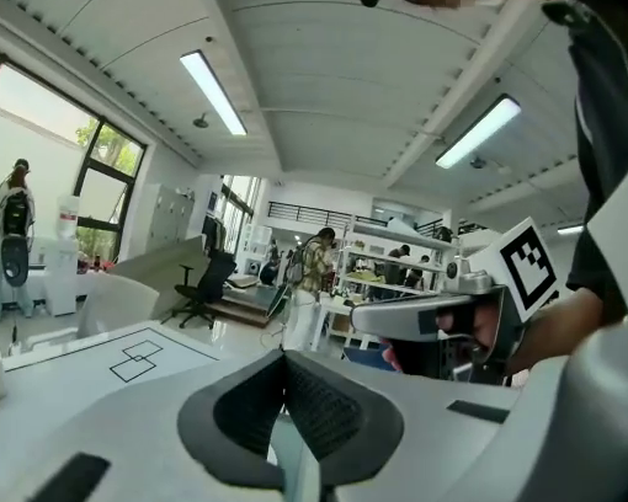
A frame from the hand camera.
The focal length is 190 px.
### Which is nearer to the camera, would you say: the spot at pixel (248, 161) or the spot at pixel (232, 316)?
spot at pixel (232, 316)

### Which is nearer to the camera, would you say: the spot at pixel (176, 166) or the spot at pixel (131, 288)?
spot at pixel (131, 288)

### Which is nearer to the camera, would you say: the spot at pixel (253, 234) or the spot at pixel (222, 292)?
spot at pixel (222, 292)

### So how far away from us is the spot at pixel (239, 174) in this picture in centimetres?
346

### Please compute the straight-line distance between the spot at pixel (239, 174) and the spot at pixel (253, 234). Use centimetres.
172

